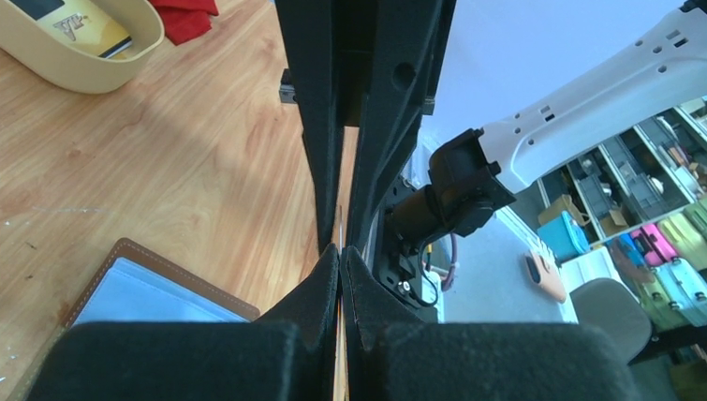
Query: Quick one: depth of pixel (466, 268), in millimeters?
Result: About 590 millimeters from the camera.
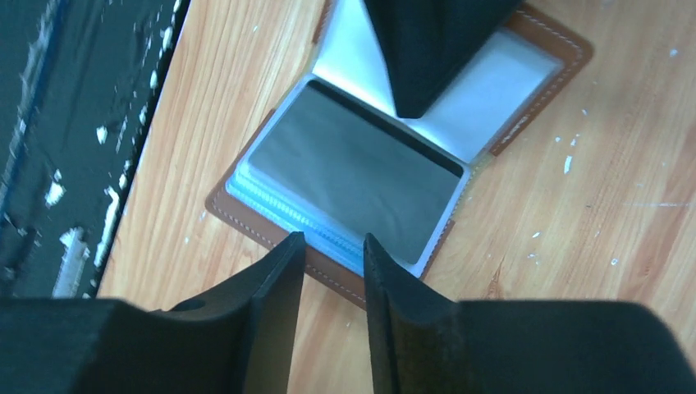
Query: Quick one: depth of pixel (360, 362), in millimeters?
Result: About 188 millimeters from the camera.
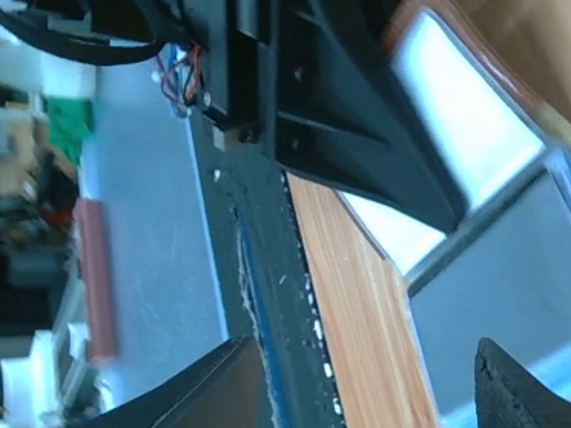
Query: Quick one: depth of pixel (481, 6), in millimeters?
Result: About 248 millimeters from the camera.
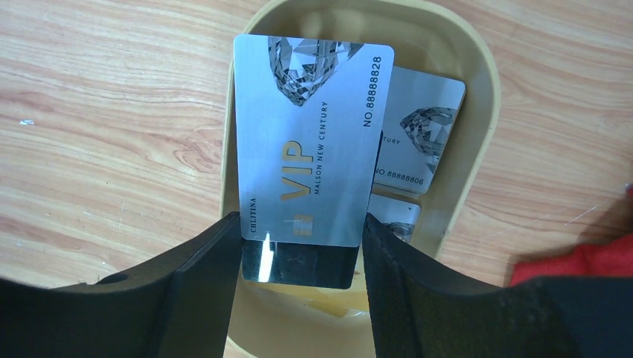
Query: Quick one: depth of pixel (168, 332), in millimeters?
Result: About 71 millimeters from the camera.
